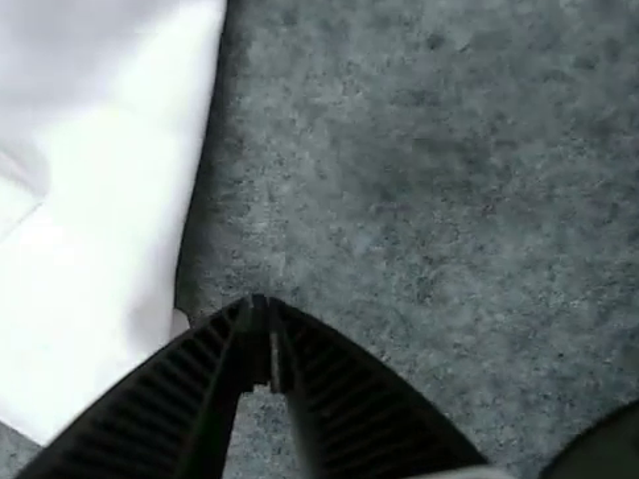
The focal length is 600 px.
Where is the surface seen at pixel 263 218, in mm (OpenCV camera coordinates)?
(-15, -6, 164)

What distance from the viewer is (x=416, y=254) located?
0.17 metres

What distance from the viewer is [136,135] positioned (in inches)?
5.16

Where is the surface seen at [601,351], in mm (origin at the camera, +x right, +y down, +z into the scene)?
(87, 35, 193)

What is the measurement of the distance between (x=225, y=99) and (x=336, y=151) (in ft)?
0.10

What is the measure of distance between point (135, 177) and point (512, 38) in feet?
0.30

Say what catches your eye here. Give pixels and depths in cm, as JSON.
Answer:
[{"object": "white shirt", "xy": [42, 131], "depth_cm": 12.8}]

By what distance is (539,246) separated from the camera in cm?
17.1

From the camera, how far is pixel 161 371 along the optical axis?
0.344ft

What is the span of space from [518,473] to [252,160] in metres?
0.15

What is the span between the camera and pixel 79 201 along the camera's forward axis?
136 millimetres

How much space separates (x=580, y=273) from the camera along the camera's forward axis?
0.579 ft

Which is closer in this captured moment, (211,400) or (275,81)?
(211,400)

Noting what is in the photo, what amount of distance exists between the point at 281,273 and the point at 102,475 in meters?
0.10

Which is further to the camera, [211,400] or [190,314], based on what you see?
[190,314]

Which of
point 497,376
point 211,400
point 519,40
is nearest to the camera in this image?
point 211,400

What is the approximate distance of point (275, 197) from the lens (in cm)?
16.1

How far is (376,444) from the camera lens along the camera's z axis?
9.0 centimetres
